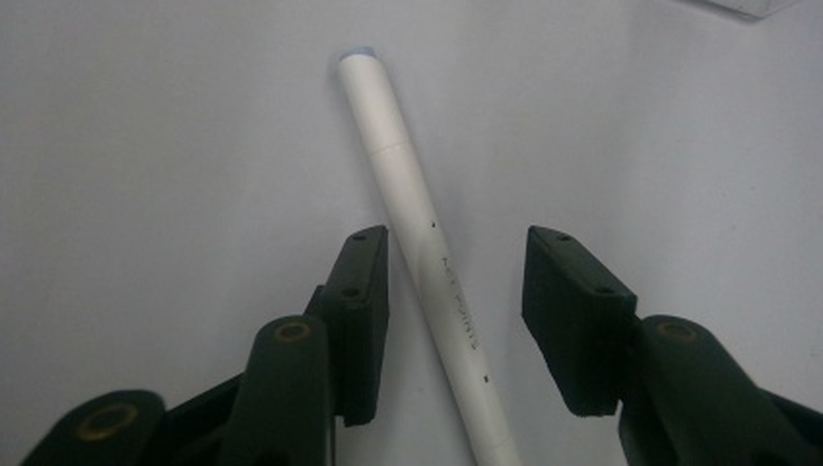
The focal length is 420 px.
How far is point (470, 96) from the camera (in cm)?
13.1
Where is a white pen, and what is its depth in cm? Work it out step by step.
Pixel: (385, 134)
Opposite edges: (408, 267), (448, 253)
Apparent size = √((448 − 408)² + (267 − 253)²) = 42 px
Actual size ≈ 1.2 cm
Depth = focal length × actual size ÷ apparent size = 420 × 1.2 ÷ 42 = 12.0 cm
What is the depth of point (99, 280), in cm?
11.7
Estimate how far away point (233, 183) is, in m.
0.12
